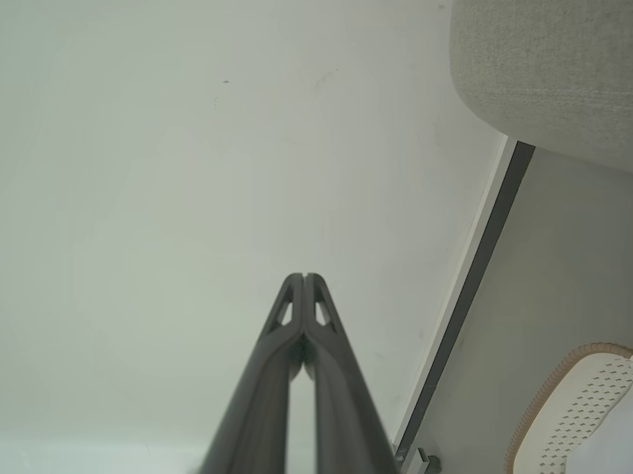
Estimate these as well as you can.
In terms of distance to the camera, between the spot at pixel (146,27) and the spot at pixel (62,253) the larger belongs to the spot at pixel (62,253).
The camera is separated from the spot at pixel (165,282) by 69.9 cm.
The spot at pixel (246,158) sits 61.0 cm from the camera.
Looking through the camera, the spot at pixel (157,385) is about 82.5 cm away.
The estimated distance from the spot at pixel (175,43) to the spot at pixel (62,253) is 47.3 cm.
In camera coordinates, the spot at pixel (175,43) has a depth of 52.4 cm.
Measured in 3D, the distance from the spot at pixel (165,282) to the spot at pixel (572,289) is 78.5 cm.
The photo places the spot at pixel (572,289) at a depth of 54.0 cm.
